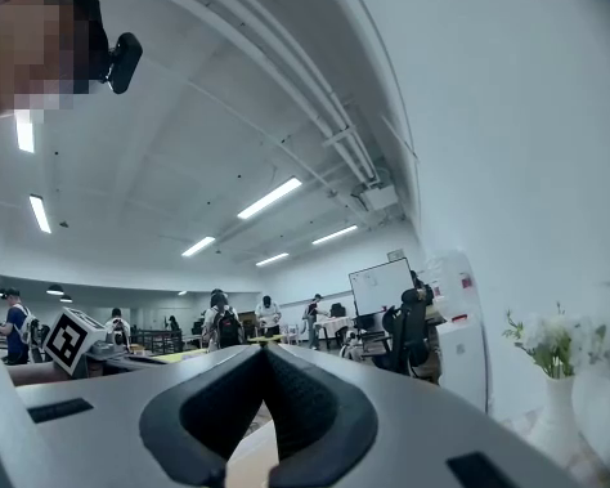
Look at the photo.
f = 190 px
The camera sees pixel (429, 232) at a depth of 8.7 ft.
The camera sees pixel (116, 227) at a depth of 11.7 ft.
The camera sees pixel (272, 282) at a depth of 18.6 ft.
